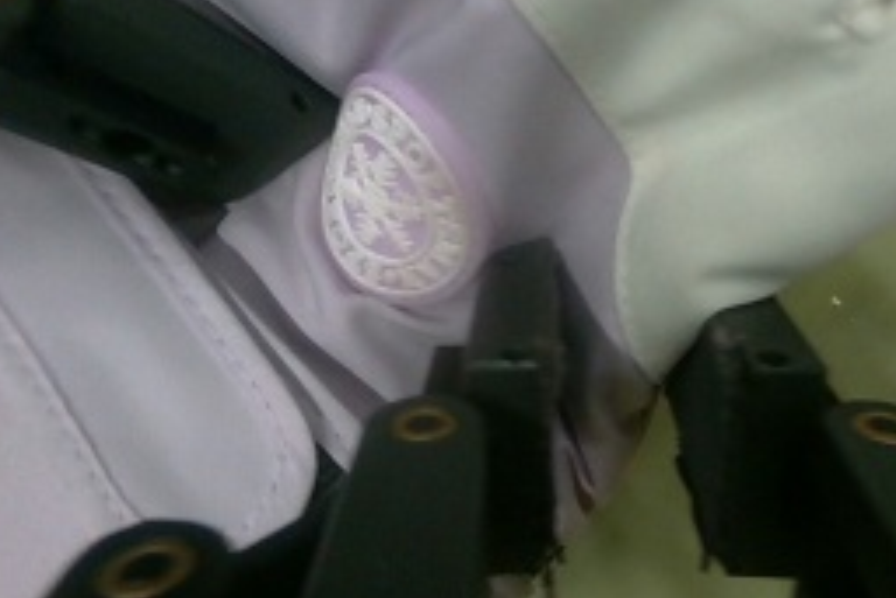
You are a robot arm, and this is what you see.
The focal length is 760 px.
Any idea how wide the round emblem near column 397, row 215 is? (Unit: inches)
0.6 in
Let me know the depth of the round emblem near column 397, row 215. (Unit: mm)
87 mm
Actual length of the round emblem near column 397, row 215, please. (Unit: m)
0.023 m
